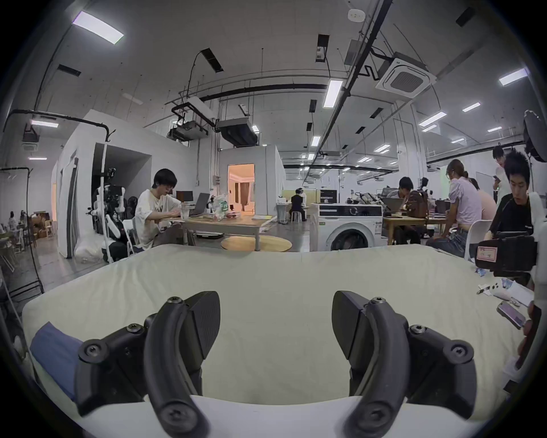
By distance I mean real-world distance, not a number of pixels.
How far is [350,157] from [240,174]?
5.58m

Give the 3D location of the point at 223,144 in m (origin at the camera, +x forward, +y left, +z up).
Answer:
(6.327, 2.154, 3.241)

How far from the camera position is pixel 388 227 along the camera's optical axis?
1.23 m

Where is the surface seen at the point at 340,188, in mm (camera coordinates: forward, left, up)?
(7310, -3235, 1516)

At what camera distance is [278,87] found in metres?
3.02

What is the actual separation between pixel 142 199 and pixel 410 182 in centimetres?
317.3

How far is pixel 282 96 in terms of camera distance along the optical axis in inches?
204.89

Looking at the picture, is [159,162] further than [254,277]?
Yes

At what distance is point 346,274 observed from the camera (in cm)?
61.1

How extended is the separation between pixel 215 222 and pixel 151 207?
726 millimetres

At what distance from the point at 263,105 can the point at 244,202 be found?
4283 mm

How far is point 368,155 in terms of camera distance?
697.4 centimetres

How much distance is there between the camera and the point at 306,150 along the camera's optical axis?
7.62 meters

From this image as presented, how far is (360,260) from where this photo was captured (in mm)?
757

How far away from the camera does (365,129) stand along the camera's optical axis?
264.98 inches

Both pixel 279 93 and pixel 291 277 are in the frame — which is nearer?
pixel 291 277

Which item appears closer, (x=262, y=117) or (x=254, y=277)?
(x=254, y=277)

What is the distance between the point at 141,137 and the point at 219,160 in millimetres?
3328

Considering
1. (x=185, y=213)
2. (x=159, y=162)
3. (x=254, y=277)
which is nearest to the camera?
(x=254, y=277)

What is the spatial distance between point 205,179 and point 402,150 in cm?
787.8

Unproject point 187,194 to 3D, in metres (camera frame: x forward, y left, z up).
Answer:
(4.901, 2.874, 0.841)

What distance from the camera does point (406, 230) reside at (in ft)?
5.69

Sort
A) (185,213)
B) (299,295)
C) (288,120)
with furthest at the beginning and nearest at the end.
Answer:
1. (288,120)
2. (185,213)
3. (299,295)
